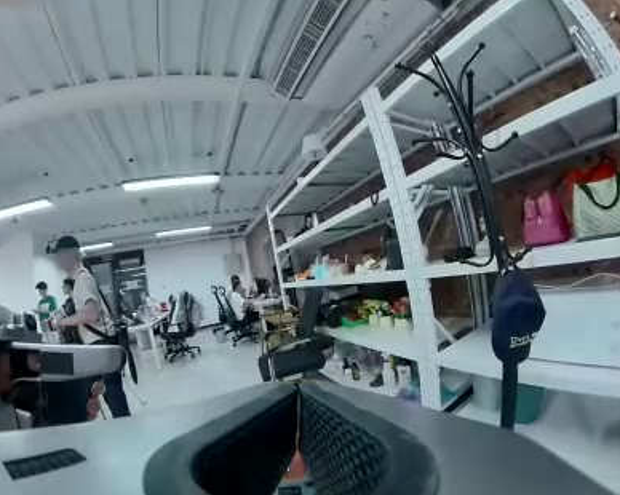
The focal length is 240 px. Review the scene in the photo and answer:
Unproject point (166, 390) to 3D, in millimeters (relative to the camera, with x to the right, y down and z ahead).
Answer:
(-1756, 1763, 2426)

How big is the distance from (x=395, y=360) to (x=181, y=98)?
8.978 feet

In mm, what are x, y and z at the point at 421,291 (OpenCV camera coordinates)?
(535, 207, 1102)

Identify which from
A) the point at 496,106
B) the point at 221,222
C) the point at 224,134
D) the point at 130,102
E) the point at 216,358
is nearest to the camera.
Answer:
the point at 496,106

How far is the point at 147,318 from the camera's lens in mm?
3591

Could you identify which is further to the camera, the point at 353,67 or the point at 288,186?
the point at 288,186

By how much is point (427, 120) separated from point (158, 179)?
9.469 feet

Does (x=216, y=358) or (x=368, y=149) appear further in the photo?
(x=216, y=358)

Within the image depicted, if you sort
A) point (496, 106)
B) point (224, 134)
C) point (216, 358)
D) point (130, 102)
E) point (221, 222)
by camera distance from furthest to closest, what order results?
point (221, 222), point (216, 358), point (224, 134), point (130, 102), point (496, 106)

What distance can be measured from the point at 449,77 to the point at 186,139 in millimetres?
2773

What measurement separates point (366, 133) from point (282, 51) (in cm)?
117.5

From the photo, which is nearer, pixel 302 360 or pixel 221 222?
pixel 302 360

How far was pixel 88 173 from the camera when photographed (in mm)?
2482

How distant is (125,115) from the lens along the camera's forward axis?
1881 mm

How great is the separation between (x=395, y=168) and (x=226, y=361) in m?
3.526

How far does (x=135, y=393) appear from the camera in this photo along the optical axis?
2.321 m

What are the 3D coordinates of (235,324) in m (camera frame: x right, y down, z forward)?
(-1.414, 1.478, 4.353)

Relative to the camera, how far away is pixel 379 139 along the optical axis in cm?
121.8

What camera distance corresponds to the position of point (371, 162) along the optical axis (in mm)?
1906

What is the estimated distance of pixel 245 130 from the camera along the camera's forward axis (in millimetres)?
2787

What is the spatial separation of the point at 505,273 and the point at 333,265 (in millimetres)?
1588

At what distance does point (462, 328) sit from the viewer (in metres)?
1.353

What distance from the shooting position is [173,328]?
13.815ft
